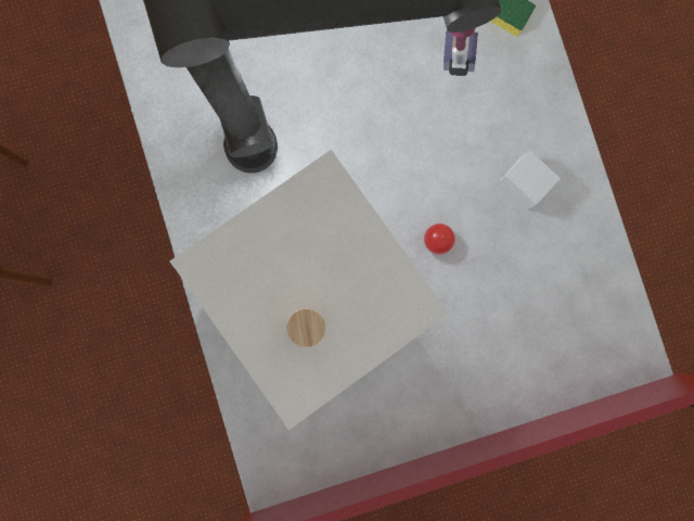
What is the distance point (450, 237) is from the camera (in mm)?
1588

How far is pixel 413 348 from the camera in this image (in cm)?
162.0

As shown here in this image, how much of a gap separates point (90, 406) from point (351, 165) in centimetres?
129.9

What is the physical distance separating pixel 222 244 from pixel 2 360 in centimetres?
164.2

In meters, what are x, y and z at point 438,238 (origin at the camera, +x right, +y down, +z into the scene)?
(0.180, -0.044, 1.583)

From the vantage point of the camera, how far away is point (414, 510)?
8.134 ft

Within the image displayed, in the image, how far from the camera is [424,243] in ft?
5.292

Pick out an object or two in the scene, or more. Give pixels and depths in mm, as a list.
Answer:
- sponge [514, 15]: 1646 mm
- box [528, 180]: 1590 mm
- cylinder [306, 327]: 1064 mm

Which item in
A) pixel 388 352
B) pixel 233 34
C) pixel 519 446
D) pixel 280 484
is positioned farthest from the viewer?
pixel 280 484

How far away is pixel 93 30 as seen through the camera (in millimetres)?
2550

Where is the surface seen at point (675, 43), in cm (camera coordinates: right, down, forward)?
(107.9, -71.1, 264.9)

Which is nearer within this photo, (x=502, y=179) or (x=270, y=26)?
(x=270, y=26)

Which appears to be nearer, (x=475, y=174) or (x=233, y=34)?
(x=233, y=34)

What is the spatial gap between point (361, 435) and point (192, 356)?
101.8cm

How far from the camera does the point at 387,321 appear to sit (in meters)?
1.106

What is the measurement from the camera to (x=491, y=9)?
1124 millimetres

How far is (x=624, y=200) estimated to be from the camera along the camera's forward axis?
2596 millimetres

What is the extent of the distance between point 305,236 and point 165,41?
0.334 meters
